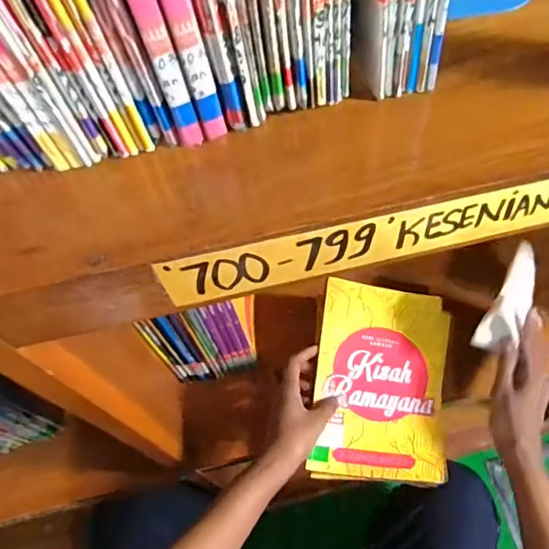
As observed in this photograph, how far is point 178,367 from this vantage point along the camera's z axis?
59.5 centimetres

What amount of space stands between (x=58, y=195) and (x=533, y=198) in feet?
0.77

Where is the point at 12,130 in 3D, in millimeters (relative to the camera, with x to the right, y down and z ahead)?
(-118, -63, 241)

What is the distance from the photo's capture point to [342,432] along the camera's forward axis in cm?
54.1

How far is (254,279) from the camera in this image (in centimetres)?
25.3

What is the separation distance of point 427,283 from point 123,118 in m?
0.55

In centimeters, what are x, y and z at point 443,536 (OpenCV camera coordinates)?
(22.0, 34.0, 59.5)

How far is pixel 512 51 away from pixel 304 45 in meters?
0.12

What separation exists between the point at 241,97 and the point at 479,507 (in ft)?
1.97

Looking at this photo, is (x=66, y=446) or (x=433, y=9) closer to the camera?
(x=433, y=9)

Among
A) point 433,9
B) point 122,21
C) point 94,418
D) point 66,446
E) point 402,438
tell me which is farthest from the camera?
point 66,446

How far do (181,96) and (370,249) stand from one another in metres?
0.12

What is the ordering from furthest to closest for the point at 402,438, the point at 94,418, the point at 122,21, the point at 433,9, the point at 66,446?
the point at 66,446
the point at 402,438
the point at 94,418
the point at 433,9
the point at 122,21

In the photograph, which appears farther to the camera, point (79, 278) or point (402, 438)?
point (402, 438)

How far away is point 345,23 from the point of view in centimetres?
23.1

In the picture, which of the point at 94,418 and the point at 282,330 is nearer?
the point at 94,418

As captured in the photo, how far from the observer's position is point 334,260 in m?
0.25

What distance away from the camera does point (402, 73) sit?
25.5cm

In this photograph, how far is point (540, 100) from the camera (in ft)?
0.83

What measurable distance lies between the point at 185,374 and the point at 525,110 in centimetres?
47.6

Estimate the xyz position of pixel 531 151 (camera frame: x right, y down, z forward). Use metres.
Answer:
(0.124, -0.058, 0.237)

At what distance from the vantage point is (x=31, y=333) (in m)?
0.26

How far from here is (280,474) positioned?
465 millimetres
